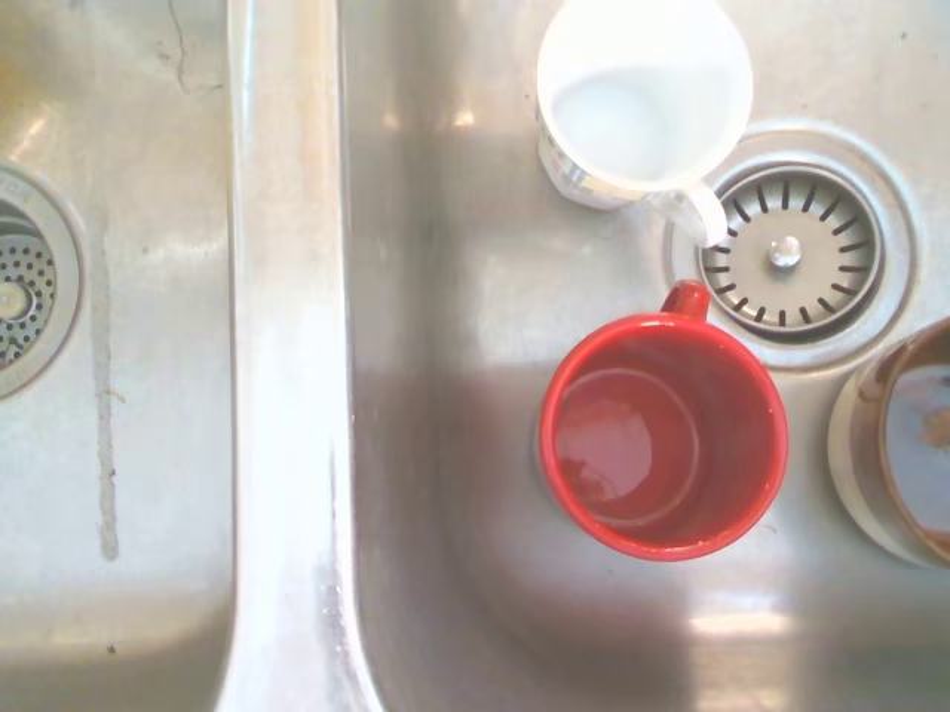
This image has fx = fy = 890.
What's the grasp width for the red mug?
It's about 3.7in across.

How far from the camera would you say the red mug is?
Looks like 16.6in.

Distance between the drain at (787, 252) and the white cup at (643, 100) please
Estimated: 4.0in.

